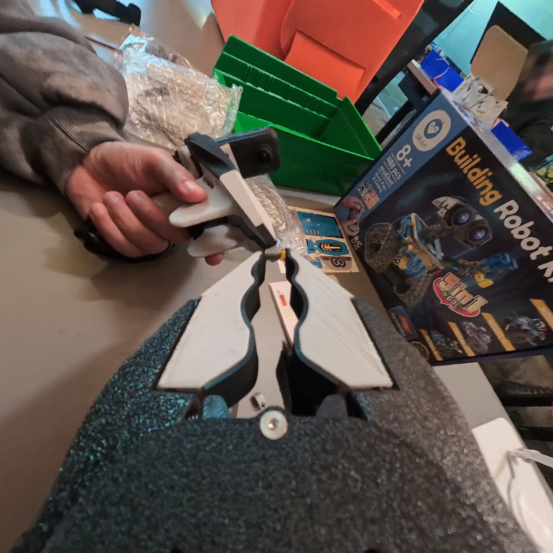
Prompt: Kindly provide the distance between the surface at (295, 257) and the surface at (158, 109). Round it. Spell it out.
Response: thirteen inches

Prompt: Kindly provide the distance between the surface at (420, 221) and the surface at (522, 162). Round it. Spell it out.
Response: eighty-eight inches

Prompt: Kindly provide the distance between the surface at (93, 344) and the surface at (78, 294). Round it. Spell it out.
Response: two inches

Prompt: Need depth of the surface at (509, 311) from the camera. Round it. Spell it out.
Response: ten inches

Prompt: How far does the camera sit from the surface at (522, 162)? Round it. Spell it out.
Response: sixty-seven inches

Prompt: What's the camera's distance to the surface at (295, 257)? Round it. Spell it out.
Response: five inches

